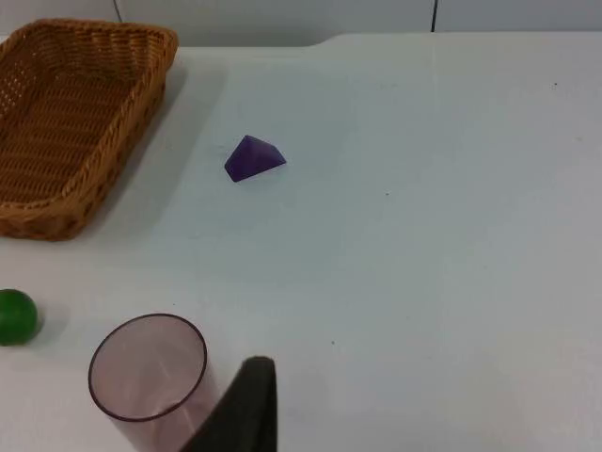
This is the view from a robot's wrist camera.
The 3D distance between the basket at column 66, row 123 and the spot at column 328, row 390 comes to 0.416 m.
Of the spot at column 417, row 276 and the basket at column 66, row 123, the lower depth value goes to the spot at column 417, row 276.
From where the picture was taken, the spot at column 219, row 207 is about 0.553 m away.
The spot at column 326, row 409 appears at a camera distance of 0.416 m.
From the lens, the spot at column 326, row 238 is about 0.521 m away.
For the spot at column 328, row 390 versus the spot at column 267, row 424, closer to the camera is the spot at column 267, row 424.
Judging by eye, the spot at column 181, row 238 is 0.529 m from the camera.
